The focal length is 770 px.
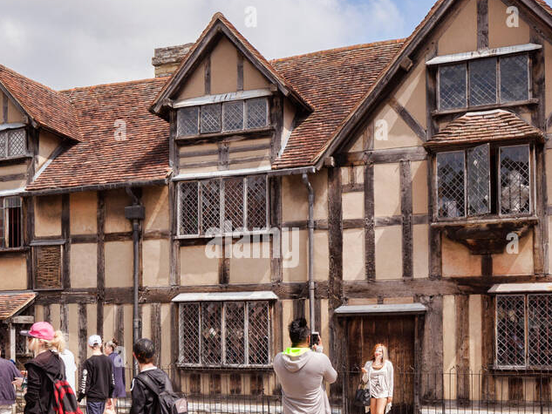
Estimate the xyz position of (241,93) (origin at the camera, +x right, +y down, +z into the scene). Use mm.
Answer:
(-788, -2576, 17933)

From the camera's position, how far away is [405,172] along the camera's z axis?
16328mm

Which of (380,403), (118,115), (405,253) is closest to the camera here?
(380,403)

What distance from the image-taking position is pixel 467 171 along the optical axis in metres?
15.5

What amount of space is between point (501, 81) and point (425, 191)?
8.74 ft

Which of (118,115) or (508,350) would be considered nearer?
(508,350)

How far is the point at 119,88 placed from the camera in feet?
73.1

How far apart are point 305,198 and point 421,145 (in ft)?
8.99

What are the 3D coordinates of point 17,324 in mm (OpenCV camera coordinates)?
(-6305, 2864, 18365)

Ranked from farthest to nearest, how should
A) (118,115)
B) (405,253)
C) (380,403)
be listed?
(118,115), (405,253), (380,403)

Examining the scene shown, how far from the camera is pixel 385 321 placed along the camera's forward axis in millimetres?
15733

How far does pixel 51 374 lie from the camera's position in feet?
22.8

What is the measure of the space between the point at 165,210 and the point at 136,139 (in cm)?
271

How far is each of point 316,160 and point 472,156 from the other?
315 cm

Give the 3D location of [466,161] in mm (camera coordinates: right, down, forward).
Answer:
(3777, -878, 15499)

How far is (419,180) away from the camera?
16.2 m

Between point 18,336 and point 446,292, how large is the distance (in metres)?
10.3

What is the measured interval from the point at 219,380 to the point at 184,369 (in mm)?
899

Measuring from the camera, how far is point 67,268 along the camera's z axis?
18.7 meters

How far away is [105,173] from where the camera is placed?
18.6 meters

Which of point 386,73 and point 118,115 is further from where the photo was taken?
point 118,115

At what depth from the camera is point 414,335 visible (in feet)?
50.4
